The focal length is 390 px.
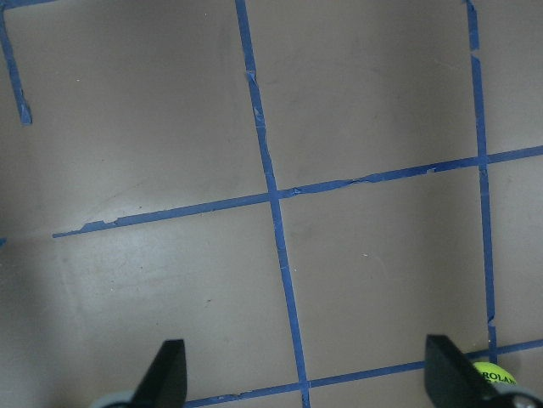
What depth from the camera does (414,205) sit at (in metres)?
0.444

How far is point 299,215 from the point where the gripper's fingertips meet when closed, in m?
0.285

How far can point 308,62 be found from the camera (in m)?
0.411

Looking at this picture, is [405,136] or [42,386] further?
[42,386]

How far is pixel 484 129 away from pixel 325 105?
0.179 m

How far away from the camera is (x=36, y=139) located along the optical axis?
1.360ft

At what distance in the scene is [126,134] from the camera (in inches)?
16.42

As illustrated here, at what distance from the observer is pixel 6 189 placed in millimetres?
423

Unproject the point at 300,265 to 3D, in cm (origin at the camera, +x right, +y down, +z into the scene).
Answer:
(2.8, 7.4, 45.2)

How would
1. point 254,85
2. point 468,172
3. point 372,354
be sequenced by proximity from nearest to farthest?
point 254,85, point 468,172, point 372,354

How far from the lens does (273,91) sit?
41.5cm

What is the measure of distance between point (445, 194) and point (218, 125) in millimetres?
264

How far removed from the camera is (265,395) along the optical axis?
18.98 inches

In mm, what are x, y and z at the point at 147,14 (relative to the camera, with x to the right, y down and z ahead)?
(-131, -189, 396)

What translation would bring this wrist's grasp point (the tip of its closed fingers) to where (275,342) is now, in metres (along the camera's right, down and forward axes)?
(-0.012, 0.109, 0.309)

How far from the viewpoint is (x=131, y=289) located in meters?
0.449

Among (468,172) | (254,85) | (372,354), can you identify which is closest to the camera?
(254,85)

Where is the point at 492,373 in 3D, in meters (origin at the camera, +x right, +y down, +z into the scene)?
(0.252, 0.201, 0.456)

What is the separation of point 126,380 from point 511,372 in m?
0.476

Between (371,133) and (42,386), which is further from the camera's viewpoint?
(42,386)

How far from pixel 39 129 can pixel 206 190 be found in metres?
0.186

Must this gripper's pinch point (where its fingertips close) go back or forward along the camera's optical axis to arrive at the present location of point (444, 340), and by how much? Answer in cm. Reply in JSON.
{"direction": "back", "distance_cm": 2.1}

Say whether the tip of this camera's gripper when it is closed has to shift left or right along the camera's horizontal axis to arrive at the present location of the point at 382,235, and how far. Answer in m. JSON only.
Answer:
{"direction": "right", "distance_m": 0.110}

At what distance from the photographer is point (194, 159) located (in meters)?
0.425

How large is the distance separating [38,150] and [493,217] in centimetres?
50.9

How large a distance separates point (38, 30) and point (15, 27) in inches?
0.90

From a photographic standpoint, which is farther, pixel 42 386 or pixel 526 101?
pixel 42 386
